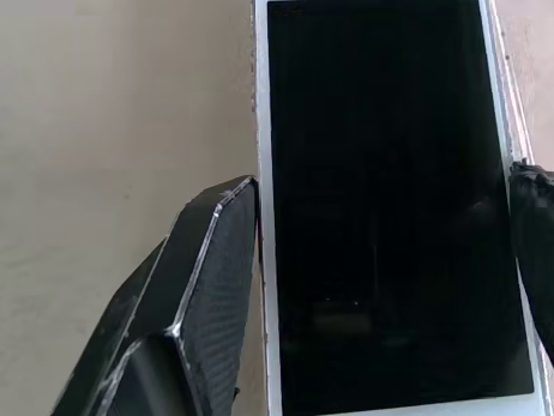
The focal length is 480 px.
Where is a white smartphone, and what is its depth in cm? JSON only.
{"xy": [399, 335], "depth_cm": 9.1}
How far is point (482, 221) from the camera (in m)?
0.097
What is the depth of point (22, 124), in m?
0.112
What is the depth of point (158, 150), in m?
0.111
